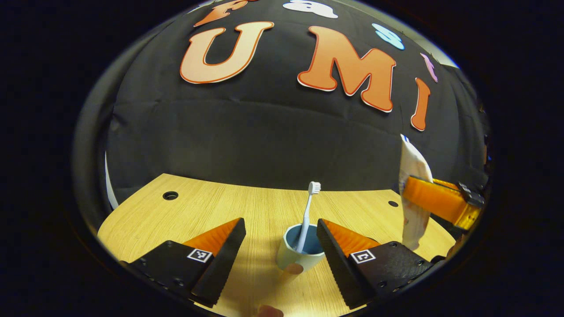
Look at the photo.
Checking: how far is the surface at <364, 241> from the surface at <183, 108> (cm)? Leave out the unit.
54.3
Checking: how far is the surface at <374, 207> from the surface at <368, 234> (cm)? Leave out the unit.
17.8
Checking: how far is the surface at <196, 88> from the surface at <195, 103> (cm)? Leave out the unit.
5.9
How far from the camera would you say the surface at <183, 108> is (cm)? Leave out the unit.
34.9
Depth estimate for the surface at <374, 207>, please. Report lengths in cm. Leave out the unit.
42.4
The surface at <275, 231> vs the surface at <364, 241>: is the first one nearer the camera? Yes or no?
No
